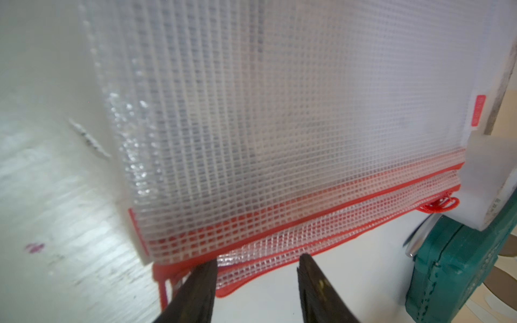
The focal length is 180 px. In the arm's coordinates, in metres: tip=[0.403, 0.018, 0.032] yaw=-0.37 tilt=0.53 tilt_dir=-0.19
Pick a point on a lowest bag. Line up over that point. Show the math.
Lowest bag: pixel (279, 260)
Where the gripper would land: (251, 252)
Offset right in the image: about 0.019 m
Offset up in the image: about -0.016 m
Image right, in the arm's axes = (cos(yaw), sin(yaw)) = (cos(-0.37), sin(-0.37)) = (0.932, -0.362)
Image up, in the arm's axes = (-sin(yaw), cos(yaw)) = (0.362, 0.932)
Move = offset right * image right + offset up * image up = 0.019 * (0.932, -0.362) + (-0.016) * (0.362, 0.932) = (0.012, -0.022) m
New position = tip + move = (0.403, 0.018) + (0.012, -0.022) = (0.415, -0.004) m
Length of the move = sqrt(0.012^2 + (-0.022)^2) = 0.025 m
Lined up before the move (within 0.02 m)? 0.025 >= 0.02, so no
